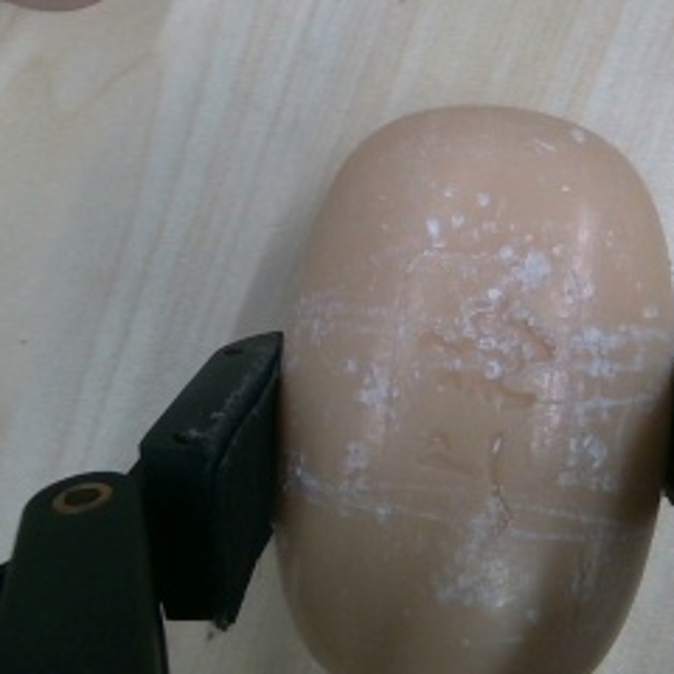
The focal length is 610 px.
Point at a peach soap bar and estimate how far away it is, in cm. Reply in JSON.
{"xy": [476, 377], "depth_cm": 7.3}
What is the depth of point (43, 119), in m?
0.12
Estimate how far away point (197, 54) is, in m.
0.12
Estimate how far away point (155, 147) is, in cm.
12.5
